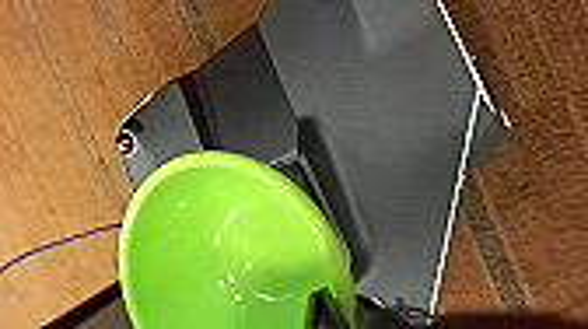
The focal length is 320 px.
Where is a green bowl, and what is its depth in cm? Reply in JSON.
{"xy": [232, 253], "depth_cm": 16.5}
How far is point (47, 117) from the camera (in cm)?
123.5
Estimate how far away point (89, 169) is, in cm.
120.5
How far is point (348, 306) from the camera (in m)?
0.12
